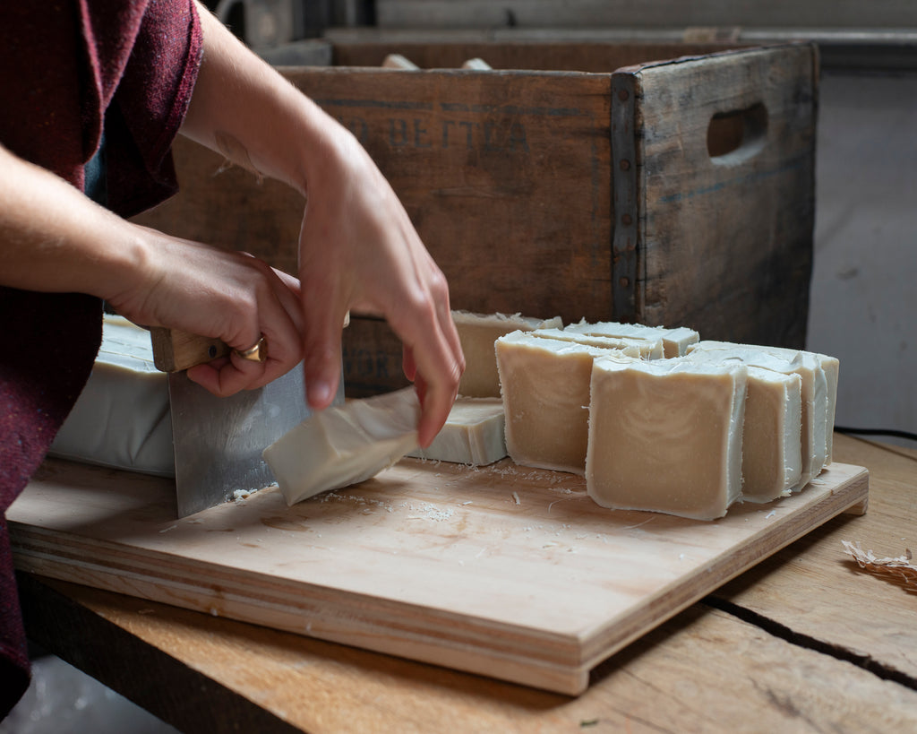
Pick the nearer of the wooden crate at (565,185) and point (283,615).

Point (283,615)

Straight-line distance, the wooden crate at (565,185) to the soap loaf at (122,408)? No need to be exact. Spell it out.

Three hundred thirty millimetres

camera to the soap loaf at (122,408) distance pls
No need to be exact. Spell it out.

Nine hundred thirty-five millimetres

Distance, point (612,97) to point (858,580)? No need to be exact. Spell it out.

Three hundred fifty-four millimetres

